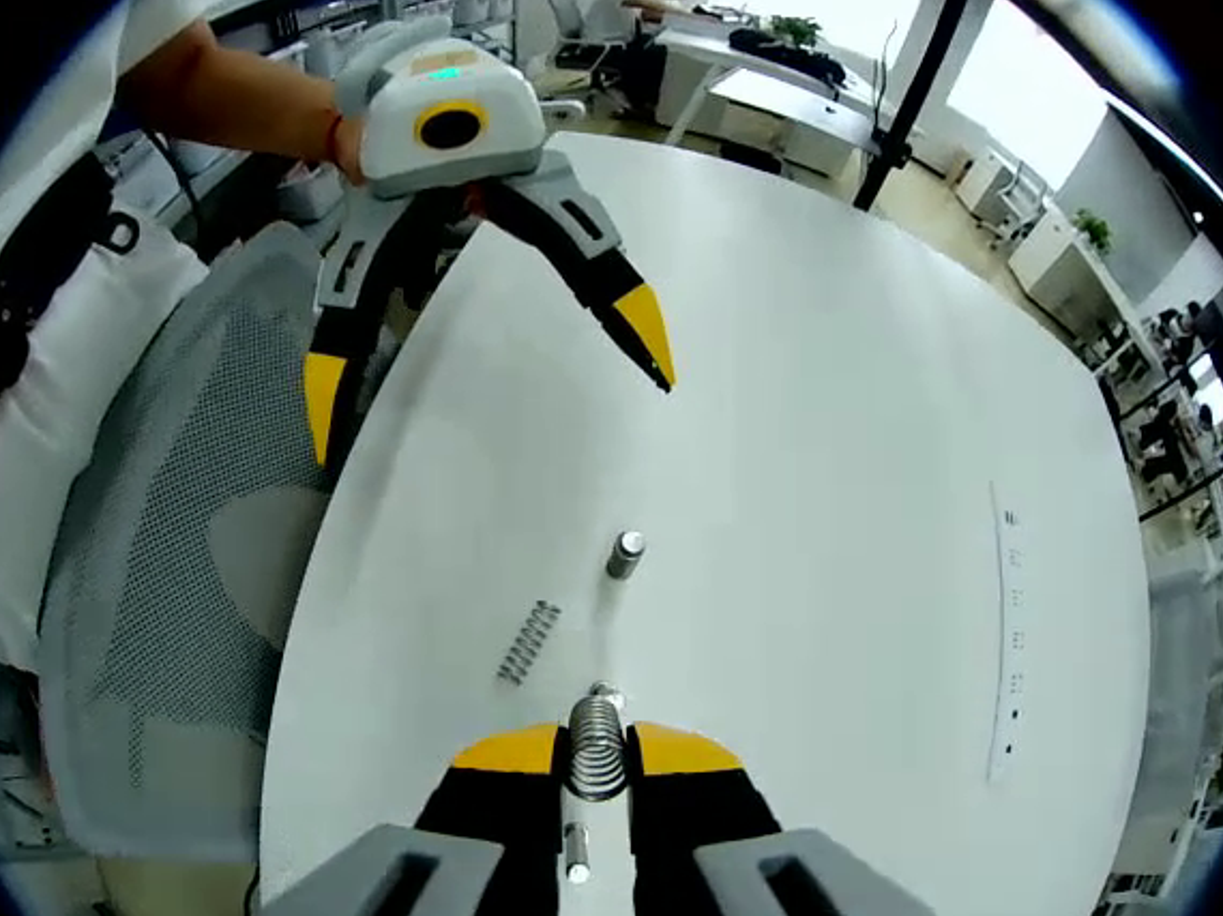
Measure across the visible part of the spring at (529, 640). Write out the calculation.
Actual size ≈ 5.3 cm
Edges: (508, 679), (551, 602)
Size in pixels = sqrt((551 - 508)^2 + (679 - 602)^2) = 88 px
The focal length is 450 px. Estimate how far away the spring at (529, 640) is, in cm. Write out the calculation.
Depth = focal length * actual size / size in pixels = 450 * 5.3 / 88 = 27.1 cm
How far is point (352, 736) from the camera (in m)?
0.227
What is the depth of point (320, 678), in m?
0.237
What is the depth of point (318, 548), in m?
0.266
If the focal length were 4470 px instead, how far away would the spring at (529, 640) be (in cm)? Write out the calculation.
Depth = focal length * actual size / size in pixels = 4470 * 5.3 / 88 = 269.2 cm
